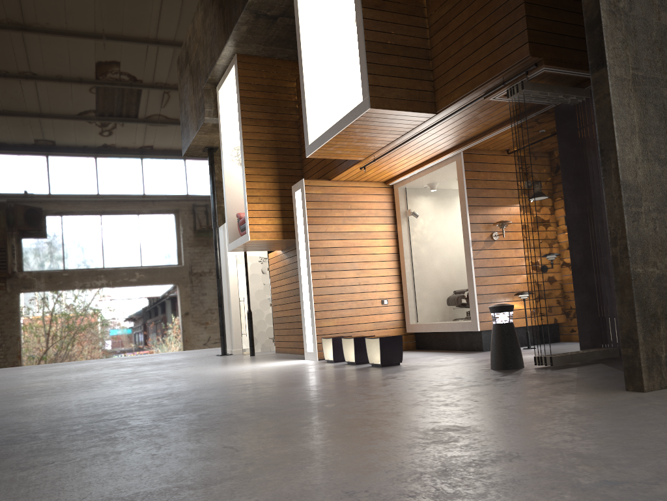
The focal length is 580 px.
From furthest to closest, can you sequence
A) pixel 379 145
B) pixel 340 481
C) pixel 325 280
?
1. pixel 325 280
2. pixel 379 145
3. pixel 340 481

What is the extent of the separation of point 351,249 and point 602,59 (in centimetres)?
620

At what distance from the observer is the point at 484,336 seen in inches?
345

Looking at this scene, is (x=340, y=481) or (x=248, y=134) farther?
(x=248, y=134)

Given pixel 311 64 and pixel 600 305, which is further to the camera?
pixel 311 64

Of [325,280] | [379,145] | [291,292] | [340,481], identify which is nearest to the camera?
[340,481]

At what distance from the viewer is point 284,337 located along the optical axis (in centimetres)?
1252

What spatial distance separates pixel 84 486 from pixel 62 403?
4.03 m

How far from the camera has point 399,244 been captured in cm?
1040

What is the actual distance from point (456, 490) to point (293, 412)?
7.63 feet

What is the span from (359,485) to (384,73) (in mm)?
5562

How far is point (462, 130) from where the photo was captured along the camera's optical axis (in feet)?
25.6

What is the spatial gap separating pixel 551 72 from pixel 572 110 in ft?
2.05

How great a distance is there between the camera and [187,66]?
537 inches

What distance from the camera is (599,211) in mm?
6324

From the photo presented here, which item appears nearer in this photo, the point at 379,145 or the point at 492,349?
the point at 492,349

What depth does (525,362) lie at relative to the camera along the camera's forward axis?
21.9 feet

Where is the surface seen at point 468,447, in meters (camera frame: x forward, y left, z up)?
(2.85, -0.66, -0.83)

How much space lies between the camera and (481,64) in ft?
20.6

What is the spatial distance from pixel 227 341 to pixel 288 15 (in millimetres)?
7874

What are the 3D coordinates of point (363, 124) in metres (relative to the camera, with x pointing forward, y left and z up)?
(7.22, -0.37, 1.94)

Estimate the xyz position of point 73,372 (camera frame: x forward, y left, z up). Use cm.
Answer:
(1181, 533, -191)

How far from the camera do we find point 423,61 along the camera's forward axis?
7065mm
